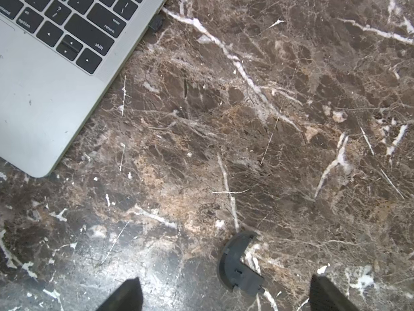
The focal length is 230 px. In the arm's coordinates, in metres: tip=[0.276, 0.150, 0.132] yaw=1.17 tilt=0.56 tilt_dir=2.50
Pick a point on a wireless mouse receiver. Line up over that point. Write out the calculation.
Wireless mouse receiver: pixel (156, 24)
Going straight down, the gripper lands at: (208, 230)
Gap right in the picture ~ -0.050 m
Gap up in the picture ~ 0.174 m
Picture right, in the arm's axes = (cos(yaw), sin(yaw)) = (cos(1.17), sin(1.17)) = (0.390, 0.921)
Picture up, in the arm's axes = (-sin(yaw), cos(yaw)) = (-0.921, 0.390)
Move = gap right * picture right + gap up * picture up = -0.050 * (0.390, 0.921) + 0.174 * (-0.921, 0.390) = (-0.180, 0.022) m
New position = tip + move = (0.276, 0.150) + (-0.180, 0.022) = (0.096, 0.172) m
Length of the move = sqrt((-0.180)**2 + 0.022**2) = 0.181 m
Lined up before the move (within 0.02 m)? 0.181 >= 0.02, so no
